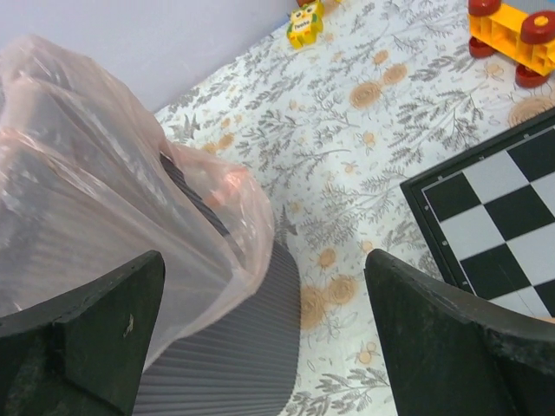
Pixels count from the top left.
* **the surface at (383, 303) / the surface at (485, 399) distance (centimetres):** 5.9
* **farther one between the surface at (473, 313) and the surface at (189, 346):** surface at (189, 346)
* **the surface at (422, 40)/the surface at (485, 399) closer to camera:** surface at (485, 399)
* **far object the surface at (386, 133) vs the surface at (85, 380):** surface at (386, 133)
